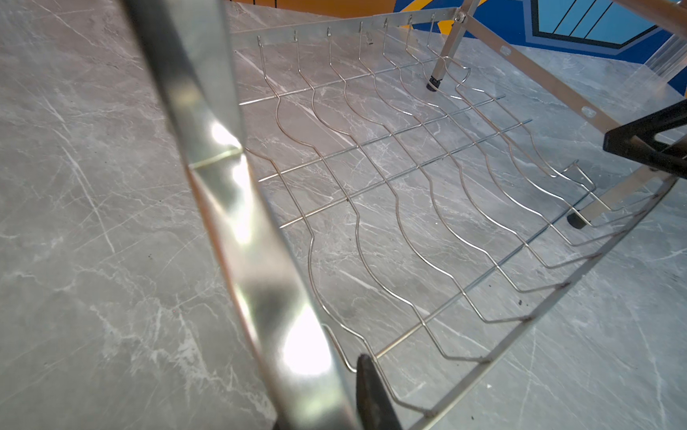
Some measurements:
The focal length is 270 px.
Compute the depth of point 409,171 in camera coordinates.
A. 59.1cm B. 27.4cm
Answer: B. 27.4cm
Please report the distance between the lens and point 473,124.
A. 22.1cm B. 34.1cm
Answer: B. 34.1cm
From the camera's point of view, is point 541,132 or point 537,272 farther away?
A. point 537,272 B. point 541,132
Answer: B. point 541,132
